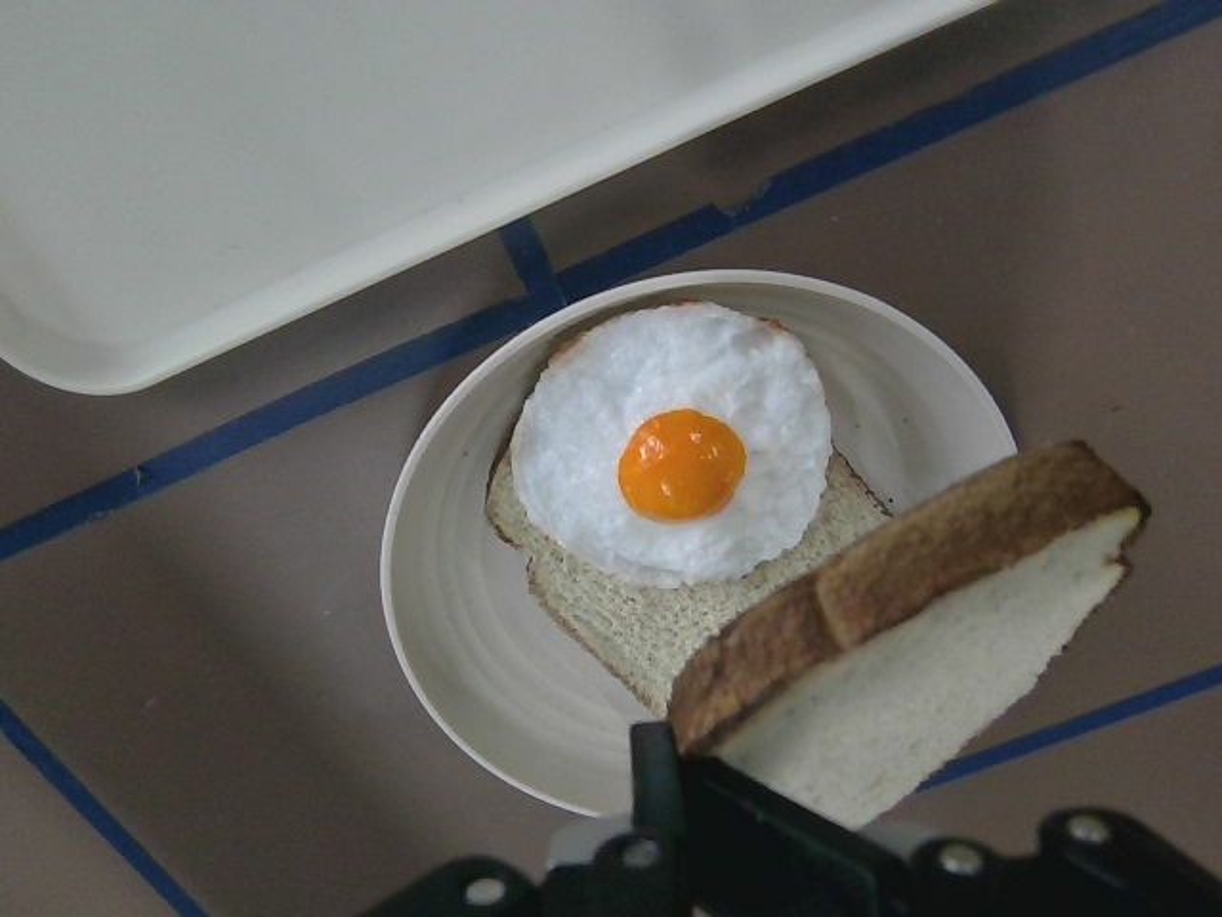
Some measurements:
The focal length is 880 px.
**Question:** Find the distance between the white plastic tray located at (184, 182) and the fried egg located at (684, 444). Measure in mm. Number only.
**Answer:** 153

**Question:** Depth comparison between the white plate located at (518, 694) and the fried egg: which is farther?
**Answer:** white plate

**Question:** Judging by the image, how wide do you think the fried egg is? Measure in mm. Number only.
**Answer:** 92

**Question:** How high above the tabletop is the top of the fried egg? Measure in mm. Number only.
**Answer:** 33

